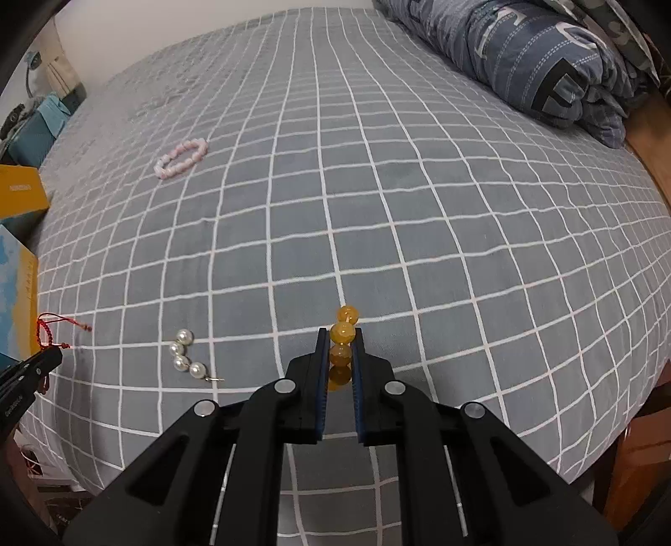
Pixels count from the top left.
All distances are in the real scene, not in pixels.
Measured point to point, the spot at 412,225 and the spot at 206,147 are 29.8cm apart.
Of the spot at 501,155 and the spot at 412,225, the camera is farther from the spot at 501,155.
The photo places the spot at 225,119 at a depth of 34.0cm.
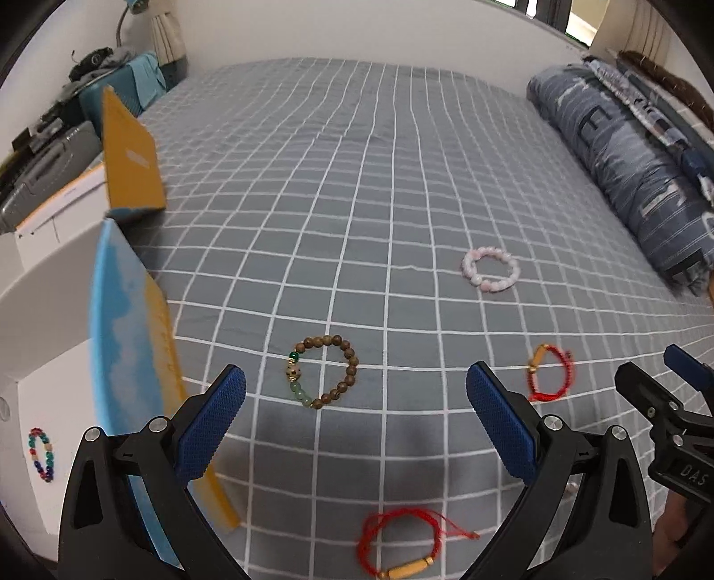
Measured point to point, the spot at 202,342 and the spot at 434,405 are 20.7cm apart.
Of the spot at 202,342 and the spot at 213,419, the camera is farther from the spot at 202,342.
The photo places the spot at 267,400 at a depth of 19.6cm.
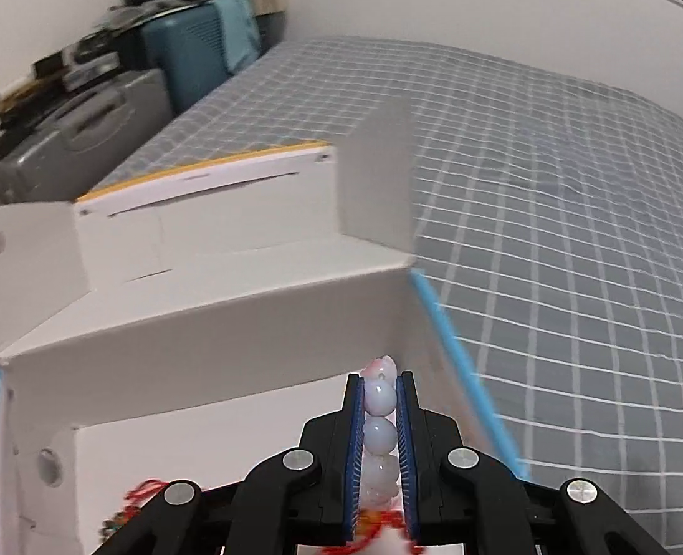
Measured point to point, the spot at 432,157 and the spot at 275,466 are 63.1cm apart.
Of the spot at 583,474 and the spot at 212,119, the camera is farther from the spot at 212,119.
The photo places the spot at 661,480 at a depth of 22.1cm.
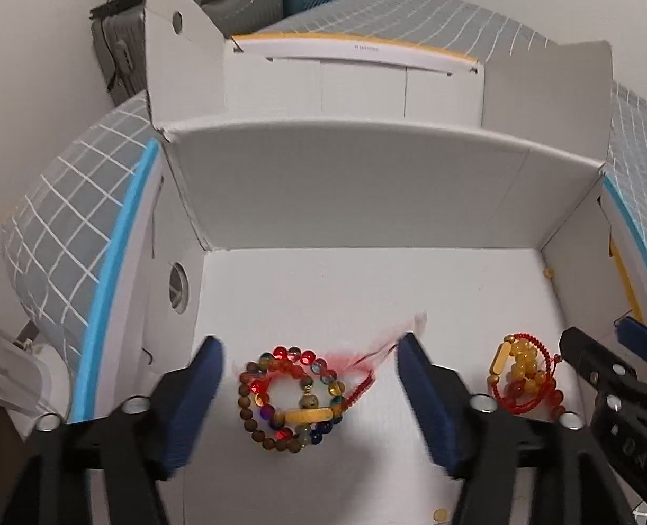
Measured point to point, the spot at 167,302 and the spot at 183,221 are 6.1cm apart.
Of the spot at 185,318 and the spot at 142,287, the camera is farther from the spot at 185,318.
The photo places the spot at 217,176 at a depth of 19.4cm.
